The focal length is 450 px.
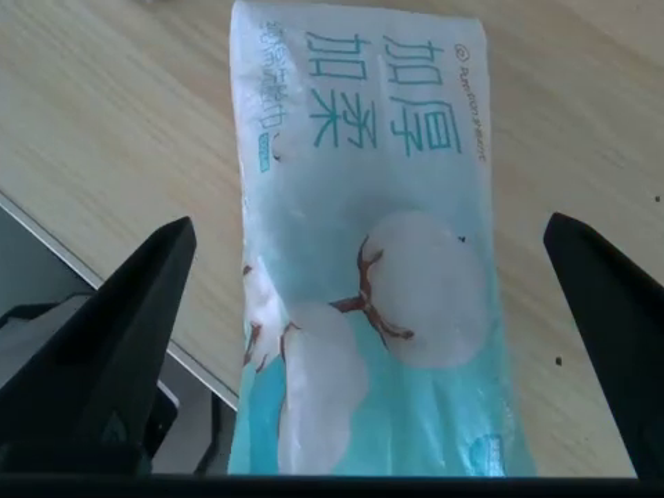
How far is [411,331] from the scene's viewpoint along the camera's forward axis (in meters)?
0.14

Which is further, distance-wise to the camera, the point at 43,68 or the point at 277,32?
the point at 43,68

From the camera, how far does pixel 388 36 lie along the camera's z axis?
0.18 metres

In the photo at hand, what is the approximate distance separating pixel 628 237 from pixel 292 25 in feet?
0.62

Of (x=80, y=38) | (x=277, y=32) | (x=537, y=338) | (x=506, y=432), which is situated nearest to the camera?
(x=506, y=432)

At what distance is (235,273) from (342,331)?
105 mm

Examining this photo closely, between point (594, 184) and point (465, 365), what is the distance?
155mm

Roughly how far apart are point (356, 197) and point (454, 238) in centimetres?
3.5

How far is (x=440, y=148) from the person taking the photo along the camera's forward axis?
16.2cm

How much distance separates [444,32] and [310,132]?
7.8 cm

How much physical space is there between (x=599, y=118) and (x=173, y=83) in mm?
234

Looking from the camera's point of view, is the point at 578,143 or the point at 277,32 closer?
the point at 277,32

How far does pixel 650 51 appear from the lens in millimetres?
256

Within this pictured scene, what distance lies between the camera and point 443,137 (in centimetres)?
16.5

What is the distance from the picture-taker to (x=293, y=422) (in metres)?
0.13

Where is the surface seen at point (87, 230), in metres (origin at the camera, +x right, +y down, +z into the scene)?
(-0.122, -0.009, 0.233)

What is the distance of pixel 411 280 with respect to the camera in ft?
0.46

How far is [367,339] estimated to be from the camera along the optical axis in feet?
0.44

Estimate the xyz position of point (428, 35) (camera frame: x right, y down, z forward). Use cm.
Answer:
(3.9, -8.6, 18.3)

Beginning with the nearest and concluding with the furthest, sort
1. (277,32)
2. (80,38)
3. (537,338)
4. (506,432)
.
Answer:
(506,432) < (277,32) < (537,338) < (80,38)

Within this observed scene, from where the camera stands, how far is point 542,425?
0.20 m

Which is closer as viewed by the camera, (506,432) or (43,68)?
(506,432)

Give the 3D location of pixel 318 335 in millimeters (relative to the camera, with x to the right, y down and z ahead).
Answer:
(-3, 26, 133)
